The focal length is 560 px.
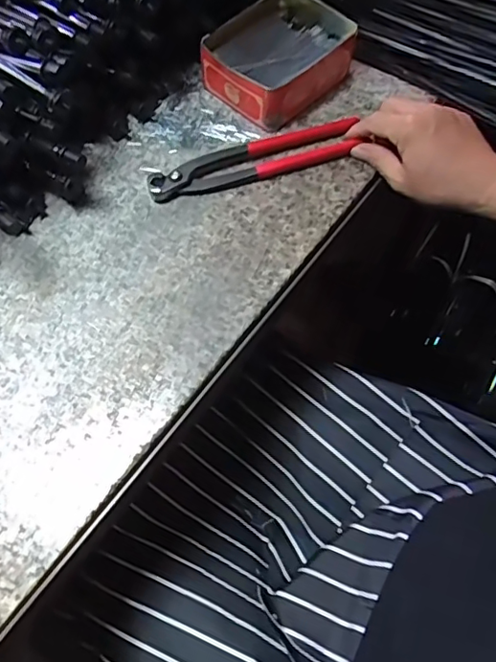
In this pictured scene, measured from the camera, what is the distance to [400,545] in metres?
0.436

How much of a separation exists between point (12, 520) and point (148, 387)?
123 mm

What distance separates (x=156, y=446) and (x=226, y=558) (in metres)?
0.185

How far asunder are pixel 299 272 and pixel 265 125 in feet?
0.482

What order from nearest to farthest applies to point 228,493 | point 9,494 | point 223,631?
point 9,494, point 223,631, point 228,493

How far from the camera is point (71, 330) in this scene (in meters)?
0.420

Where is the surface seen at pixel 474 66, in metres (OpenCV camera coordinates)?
(0.204, -0.240, 0.507)

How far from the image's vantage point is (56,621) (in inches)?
19.64

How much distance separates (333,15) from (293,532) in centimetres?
47.9

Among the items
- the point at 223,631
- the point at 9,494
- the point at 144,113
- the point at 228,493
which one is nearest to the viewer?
the point at 9,494

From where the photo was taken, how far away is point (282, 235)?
0.460 metres

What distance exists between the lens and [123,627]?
1.534ft

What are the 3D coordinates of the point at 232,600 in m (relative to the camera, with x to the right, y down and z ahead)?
(-0.014, 0.225, 0.481)

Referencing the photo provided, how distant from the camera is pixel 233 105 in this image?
511 millimetres

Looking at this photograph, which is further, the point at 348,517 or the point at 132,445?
the point at 348,517

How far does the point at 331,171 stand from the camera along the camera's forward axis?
487mm

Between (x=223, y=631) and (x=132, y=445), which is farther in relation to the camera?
(x=223, y=631)

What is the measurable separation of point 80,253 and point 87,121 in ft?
0.419

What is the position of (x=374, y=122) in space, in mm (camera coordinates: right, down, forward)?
(104, -173, 460)

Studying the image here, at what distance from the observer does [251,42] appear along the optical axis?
0.510 m

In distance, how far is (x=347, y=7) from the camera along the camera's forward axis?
0.588 m

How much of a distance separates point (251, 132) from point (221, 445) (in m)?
0.308
